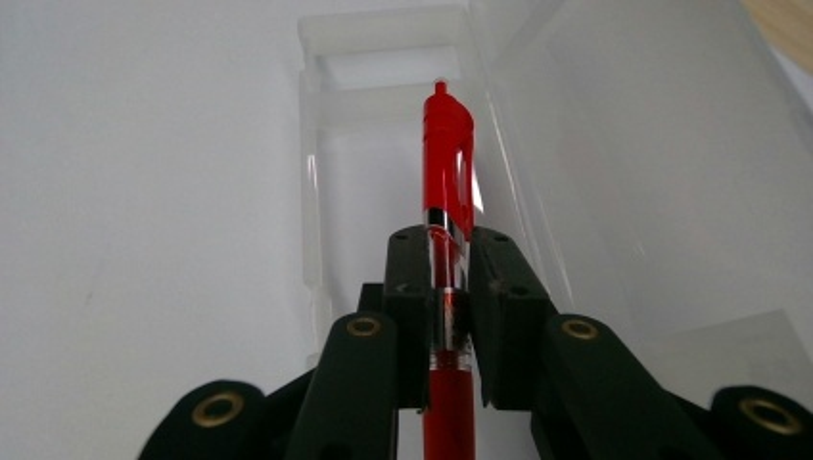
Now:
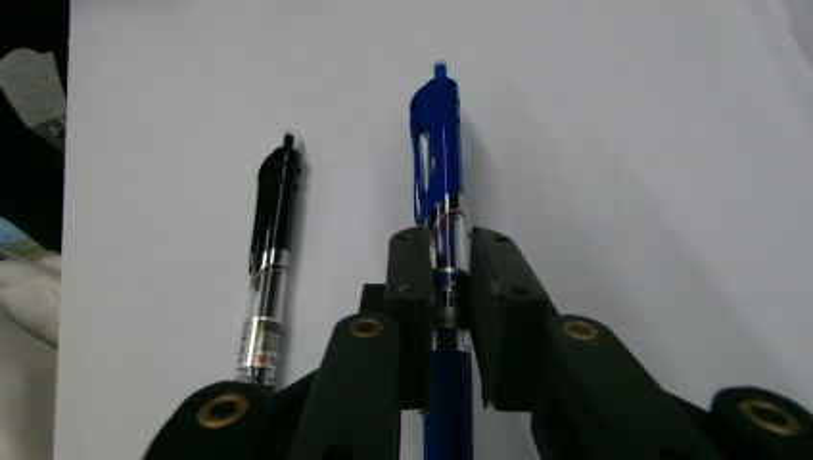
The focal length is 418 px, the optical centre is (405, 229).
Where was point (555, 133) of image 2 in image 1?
[64, 223]
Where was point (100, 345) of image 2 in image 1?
out of view
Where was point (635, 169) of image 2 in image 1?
[124, 262]
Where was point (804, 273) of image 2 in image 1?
[226, 363]
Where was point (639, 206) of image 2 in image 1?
[112, 302]
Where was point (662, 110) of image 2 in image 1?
[174, 195]
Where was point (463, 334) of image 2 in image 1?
on the gripper
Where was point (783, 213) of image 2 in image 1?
[233, 302]
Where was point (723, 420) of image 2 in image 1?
on the gripper
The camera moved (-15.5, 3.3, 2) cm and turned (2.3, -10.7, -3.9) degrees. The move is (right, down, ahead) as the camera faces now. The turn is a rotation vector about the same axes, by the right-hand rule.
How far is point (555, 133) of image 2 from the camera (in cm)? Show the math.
In image 1: (64, 223)
Lens distortion: small
Corrected for the turn = (64, 223) rotated by (-2.3, 10.7, 3.9) degrees = (179, 222)
Parallax in x = 179 − 555 = -376 px
Pixels from centre = 179 − 405 = -226 px
Depth = (focal length × move right − pixels from centre × move ahead) / parallax = (418 × (-15.5) − (-226) × 2) / (-376) = (-6479 − (-452)) / (-376) = -6027 / (-376) = 16.0 cm
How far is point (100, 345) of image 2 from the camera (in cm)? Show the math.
In image 1: out of view, so can't triangulate
Depth ≈ 14.4 cm
